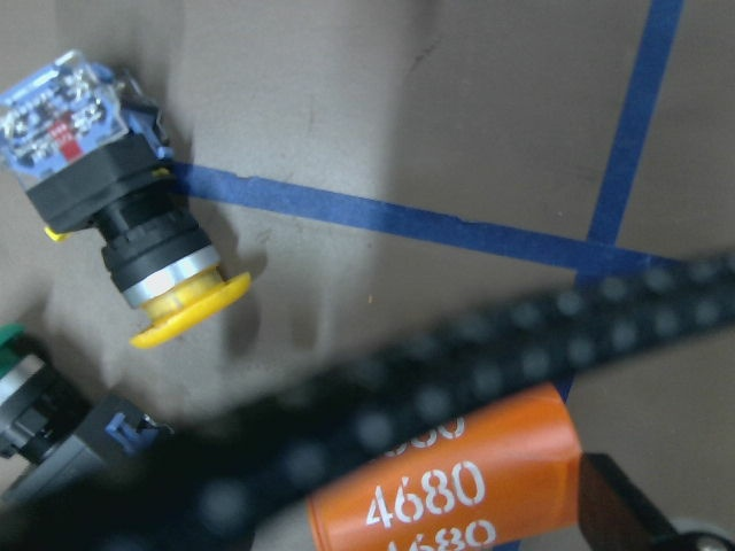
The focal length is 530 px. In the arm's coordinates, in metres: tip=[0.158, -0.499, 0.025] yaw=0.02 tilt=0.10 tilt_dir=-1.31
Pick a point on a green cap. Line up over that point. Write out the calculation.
Green cap: at (12, 332)
Spot straight below the gripper: (412, 468)
Offset right in the image ≈ -0.122 m
Offset up in the image ≈ 0.041 m
Image right, in the arm's axes = (cos(yaw), sin(yaw)) = (cos(0.02), sin(0.02)) = (1.000, 0.020)
Image up, in the arm's axes = (-sin(yaw), cos(yaw)) = (-0.020, 1.000)
Move = offset right · image right + offset up · image up = -0.122 · (1.000, 0.020) + 0.041 · (-0.020, 1.000) = (-0.123, 0.039) m
Goal = tip + move = (0.158, -0.499) + (-0.123, 0.039) = (0.035, -0.460) m
Distance to move = √((-0.123)² + 0.039²) = 0.129 m
Lined up before moving (within 0.02 m)? 0.129 ≥ 0.02, so no
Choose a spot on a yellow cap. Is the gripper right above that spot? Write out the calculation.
Yellow cap: at (202, 295)
Spot straight below the gripper: (412, 468)
Offset right in the image ≈ -0.058 m
Offset up in the image ≈ 0.055 m
Image right, in the arm's axes = (cos(yaw), sin(yaw)) = (cos(0.02), sin(0.02)) = (1.000, 0.020)
Image up, in the arm's axes = (-sin(yaw), cos(yaw)) = (-0.020, 1.000)
Move = offset right · image right + offset up · image up = -0.058 · (1.000, 0.020) + 0.055 · (-0.020, 1.000) = (-0.059, 0.054) m
Goal = tip + move = (0.158, -0.499) + (-0.059, 0.054) = (0.099, -0.445) m
Distance to move = √((-0.059)² + 0.054²) = 0.080 m
Lined up (within 0.02 m)? 0.080 ≥ 0.02, so no
